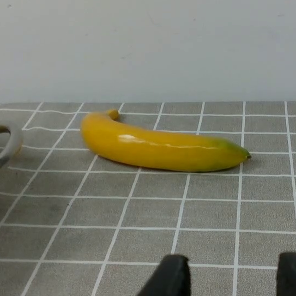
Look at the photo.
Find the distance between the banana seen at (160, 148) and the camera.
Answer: Somewhere near 17.9 inches.
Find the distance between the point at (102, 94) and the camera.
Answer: Somewhere near 24.2 inches.
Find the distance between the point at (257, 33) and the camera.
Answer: Somewhere near 21.3 inches.
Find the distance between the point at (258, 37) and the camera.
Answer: Somewhere near 21.4 inches.
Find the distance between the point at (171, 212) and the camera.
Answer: Somewhere near 16.4 inches.
